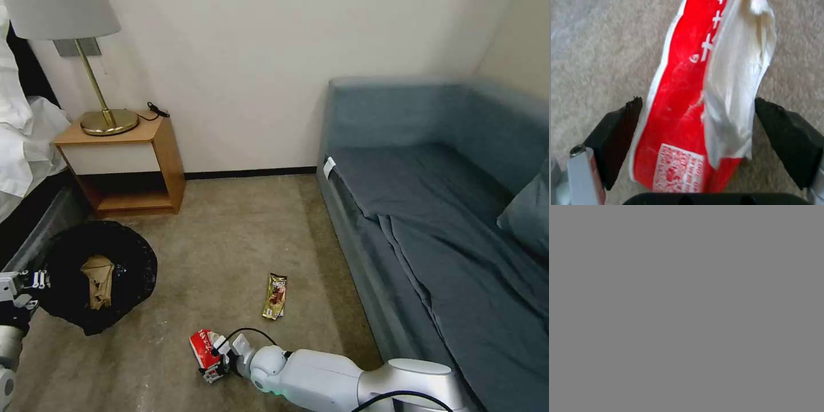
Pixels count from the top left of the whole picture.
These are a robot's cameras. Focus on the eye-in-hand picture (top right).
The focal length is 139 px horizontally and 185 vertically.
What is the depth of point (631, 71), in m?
0.147
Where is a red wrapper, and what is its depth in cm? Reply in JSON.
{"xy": [679, 113], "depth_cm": 10.1}
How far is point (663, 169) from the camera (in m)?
0.094
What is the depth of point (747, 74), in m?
0.108
